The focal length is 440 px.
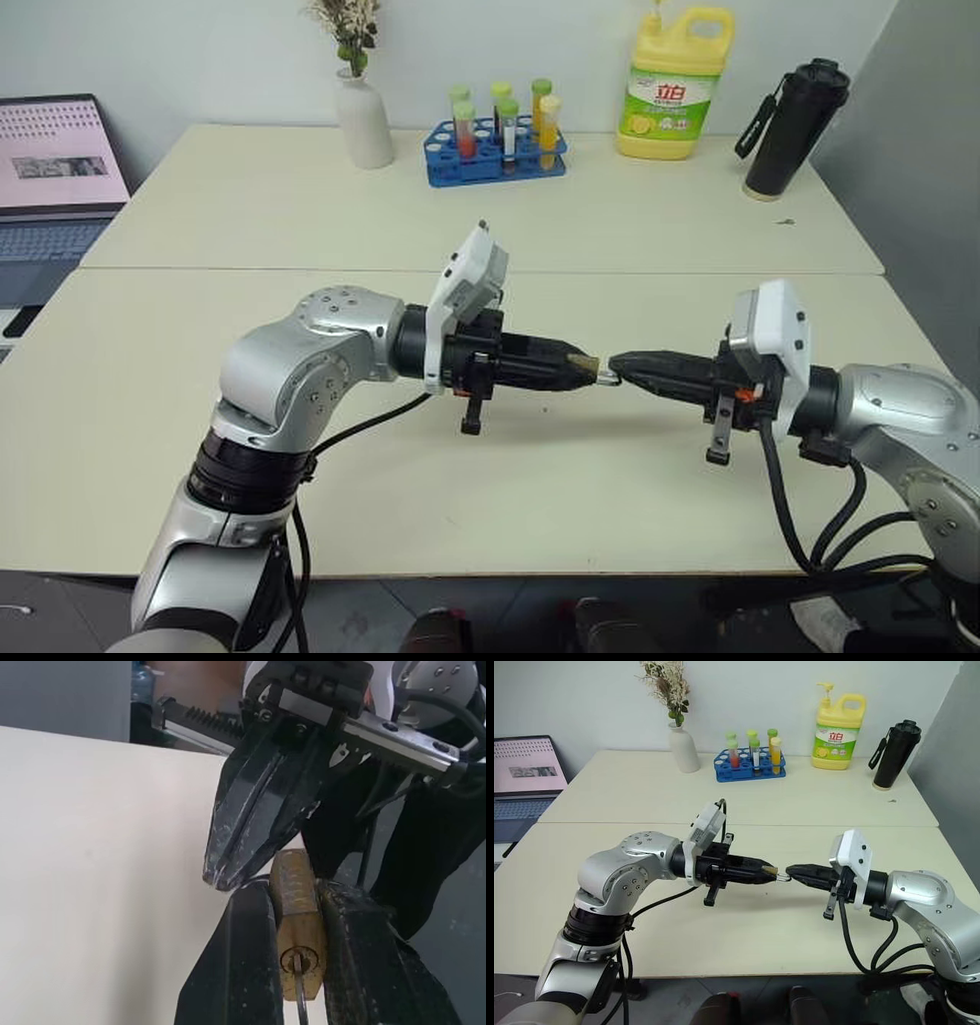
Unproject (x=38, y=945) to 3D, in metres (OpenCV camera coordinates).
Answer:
(-0.131, 0.066, 0.279)

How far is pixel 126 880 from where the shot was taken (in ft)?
1.133

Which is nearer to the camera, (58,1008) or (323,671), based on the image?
(323,671)

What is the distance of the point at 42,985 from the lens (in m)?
0.256

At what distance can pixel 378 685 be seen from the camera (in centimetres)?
15.7

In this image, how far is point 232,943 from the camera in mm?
72

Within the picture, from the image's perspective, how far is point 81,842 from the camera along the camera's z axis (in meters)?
0.380

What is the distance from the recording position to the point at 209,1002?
0.203 ft

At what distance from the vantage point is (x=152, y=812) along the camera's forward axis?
43.8 centimetres

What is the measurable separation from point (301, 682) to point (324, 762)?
2.9 cm

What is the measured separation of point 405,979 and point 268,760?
8.9 cm

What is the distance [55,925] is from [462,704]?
28.7 cm

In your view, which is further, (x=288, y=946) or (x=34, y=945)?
(x=34, y=945)

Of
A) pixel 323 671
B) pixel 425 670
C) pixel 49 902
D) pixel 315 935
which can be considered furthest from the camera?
pixel 49 902

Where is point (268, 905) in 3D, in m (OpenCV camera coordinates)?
(0.005, 0.012, 0.083)

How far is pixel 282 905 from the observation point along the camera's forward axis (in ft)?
0.283

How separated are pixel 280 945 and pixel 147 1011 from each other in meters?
0.194

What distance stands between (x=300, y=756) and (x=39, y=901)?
0.246 meters

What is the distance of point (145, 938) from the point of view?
29.9 cm

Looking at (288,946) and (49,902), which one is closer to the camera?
(288,946)

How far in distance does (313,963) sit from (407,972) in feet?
0.082

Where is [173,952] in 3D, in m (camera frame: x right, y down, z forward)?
(-0.046, 0.074, 0.293)

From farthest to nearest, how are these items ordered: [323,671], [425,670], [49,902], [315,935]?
[49,902], [425,670], [323,671], [315,935]
